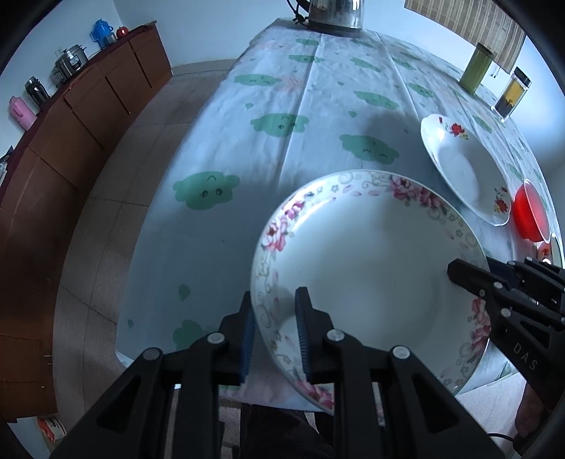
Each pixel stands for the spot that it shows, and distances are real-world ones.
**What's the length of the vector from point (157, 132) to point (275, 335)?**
It comes to 178.1 cm.

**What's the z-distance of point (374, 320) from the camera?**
13.2 cm from the camera.

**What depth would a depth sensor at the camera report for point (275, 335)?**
The depth is 10.8 cm.

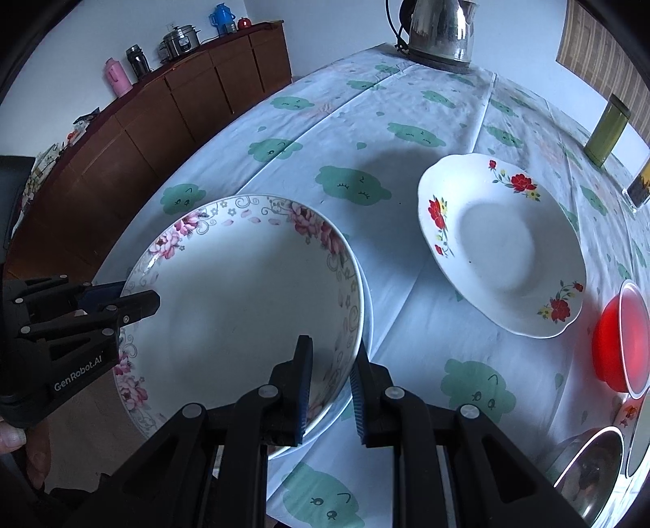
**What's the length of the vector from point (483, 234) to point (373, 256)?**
It comes to 10.4 cm.

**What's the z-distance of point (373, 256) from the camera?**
18.5 cm from the camera.

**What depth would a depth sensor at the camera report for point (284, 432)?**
The depth is 6.5 cm.

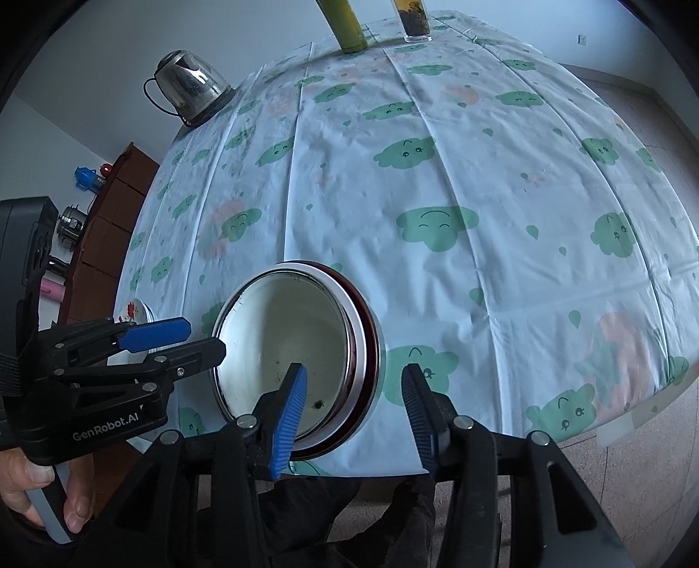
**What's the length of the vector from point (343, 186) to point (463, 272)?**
It comes to 15.0 cm.

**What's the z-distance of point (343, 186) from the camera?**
25.9 cm from the camera.

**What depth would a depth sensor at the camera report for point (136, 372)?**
The depth is 9.2 cm.

